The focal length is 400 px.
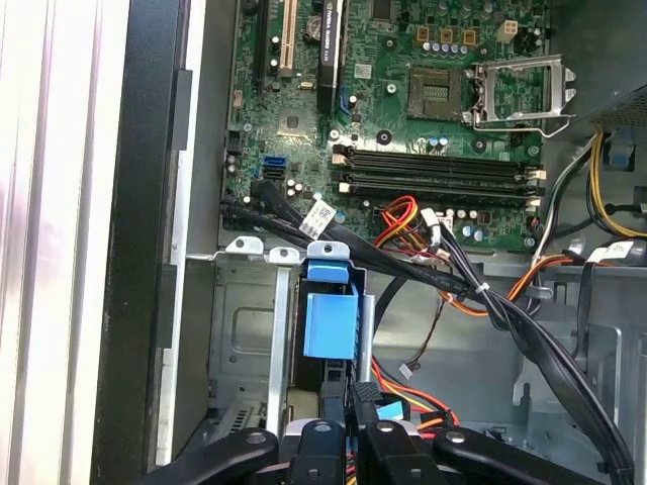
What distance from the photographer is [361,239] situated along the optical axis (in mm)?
234

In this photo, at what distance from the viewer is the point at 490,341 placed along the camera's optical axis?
1.067ft

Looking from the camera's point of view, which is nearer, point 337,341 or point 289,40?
point 337,341

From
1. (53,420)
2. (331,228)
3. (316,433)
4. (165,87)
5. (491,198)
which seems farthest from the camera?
(53,420)

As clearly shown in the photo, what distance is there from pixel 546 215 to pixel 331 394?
23.8 centimetres

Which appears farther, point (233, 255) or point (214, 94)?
point (214, 94)

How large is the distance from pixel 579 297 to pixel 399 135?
0.546 feet

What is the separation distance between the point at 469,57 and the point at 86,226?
0.334 metres

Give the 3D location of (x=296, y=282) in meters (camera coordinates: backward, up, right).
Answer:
(-0.172, -0.015, -0.010)

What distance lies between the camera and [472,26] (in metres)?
0.314

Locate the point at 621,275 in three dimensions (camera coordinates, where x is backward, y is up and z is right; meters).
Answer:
(-0.219, -0.016, 0.165)

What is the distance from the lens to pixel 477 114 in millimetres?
308

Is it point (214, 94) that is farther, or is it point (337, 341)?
point (214, 94)

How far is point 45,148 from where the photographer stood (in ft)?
1.055

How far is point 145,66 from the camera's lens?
0.488ft

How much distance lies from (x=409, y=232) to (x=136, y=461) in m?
0.190

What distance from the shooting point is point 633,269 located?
21.1 centimetres

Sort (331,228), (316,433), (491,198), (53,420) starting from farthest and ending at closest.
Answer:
(53,420)
(491,198)
(331,228)
(316,433)

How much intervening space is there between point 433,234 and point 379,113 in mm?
118

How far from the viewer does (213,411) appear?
309 mm

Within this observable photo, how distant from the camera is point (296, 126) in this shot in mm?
308

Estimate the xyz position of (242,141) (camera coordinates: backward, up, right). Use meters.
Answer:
(-0.298, 0.078, -0.059)

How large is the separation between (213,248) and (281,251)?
0.142m
